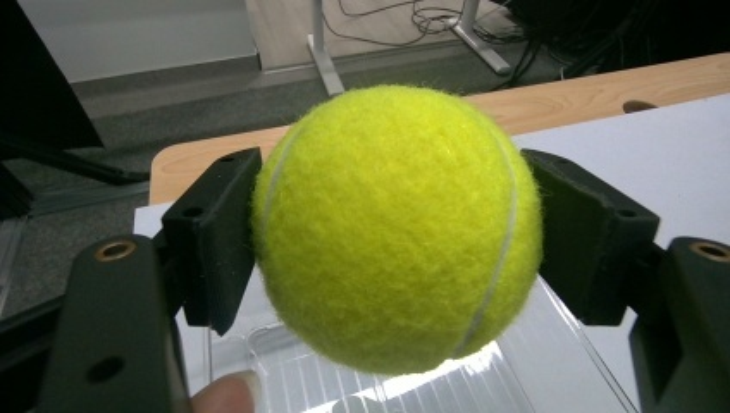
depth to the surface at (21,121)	108 centimeters
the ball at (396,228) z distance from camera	6 centimeters
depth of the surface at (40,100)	105 centimeters
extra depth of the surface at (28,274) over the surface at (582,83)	52 centimeters
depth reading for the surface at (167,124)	151 centimeters
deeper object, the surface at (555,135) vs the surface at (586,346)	The surface at (555,135)
